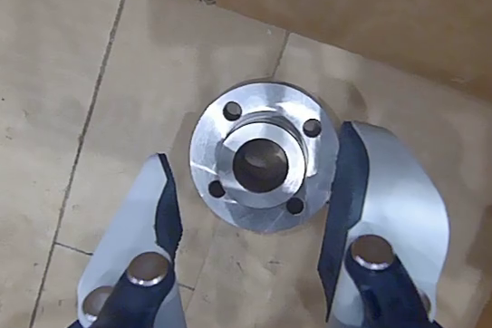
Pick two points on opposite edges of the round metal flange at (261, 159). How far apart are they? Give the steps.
Actual size ~ 5.6 cm
Edges: (248, 229), (277, 81)
Apparent size = sqrt((277 - 248)**2 + (229 - 81)**2) = 151 px
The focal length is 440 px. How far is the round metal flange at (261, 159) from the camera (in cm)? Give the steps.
Distance from the camera = focal length * actual size / apparent size = 440 * 5.6 / 151 = 16.3 cm
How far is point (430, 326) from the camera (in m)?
0.078
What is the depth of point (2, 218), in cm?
18.1
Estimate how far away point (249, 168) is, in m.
0.161
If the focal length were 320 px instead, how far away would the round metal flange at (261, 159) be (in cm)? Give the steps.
Distance from the camera = focal length * actual size / apparent size = 320 * 5.6 / 151 = 11.9 cm
